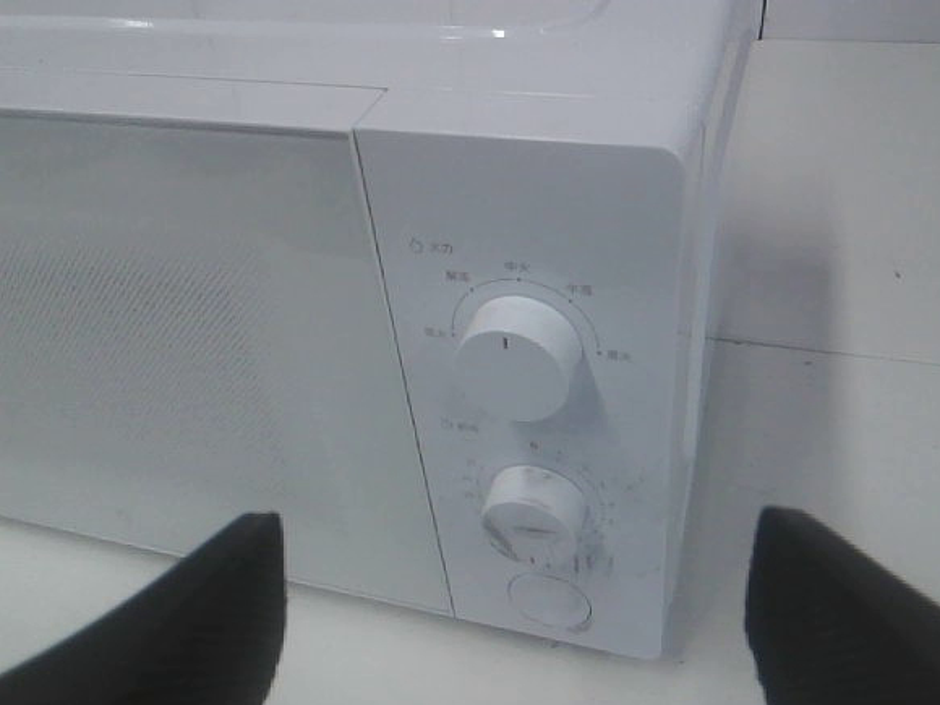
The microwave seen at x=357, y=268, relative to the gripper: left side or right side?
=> left
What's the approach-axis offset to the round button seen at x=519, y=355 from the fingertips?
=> 0.123 m
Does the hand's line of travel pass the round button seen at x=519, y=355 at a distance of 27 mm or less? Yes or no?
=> yes
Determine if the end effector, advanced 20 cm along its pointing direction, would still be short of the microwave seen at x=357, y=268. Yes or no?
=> no
